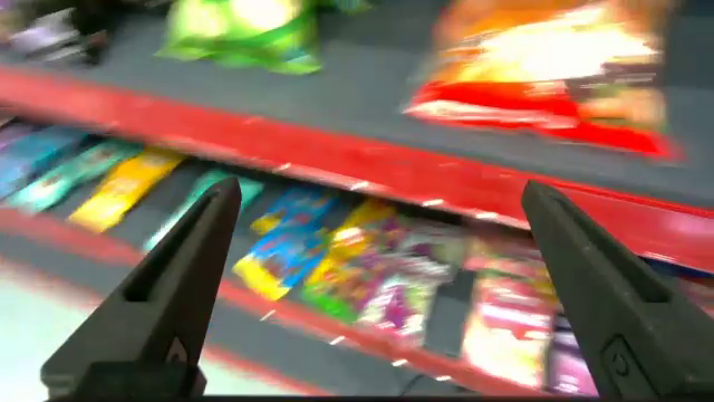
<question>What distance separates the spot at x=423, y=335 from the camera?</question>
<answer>That's 22.7 inches.</answer>
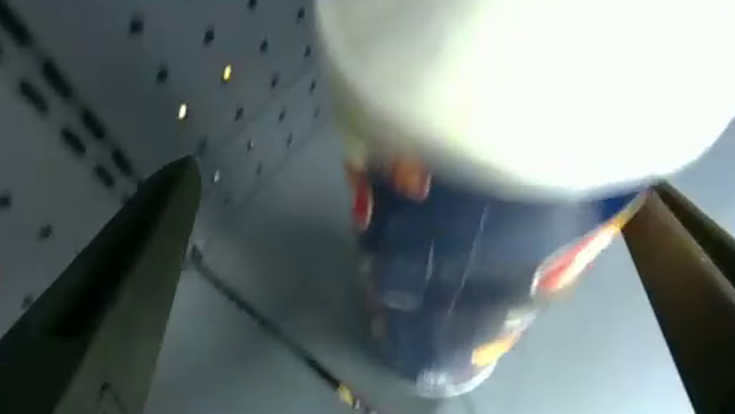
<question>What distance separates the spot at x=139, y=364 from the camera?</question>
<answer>That's 3.6 inches.</answer>
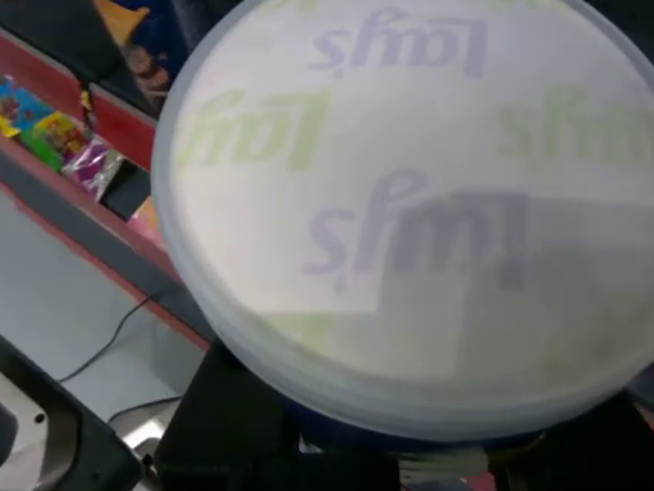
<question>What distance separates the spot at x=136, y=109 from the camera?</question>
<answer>That's 14.8 inches.</answer>
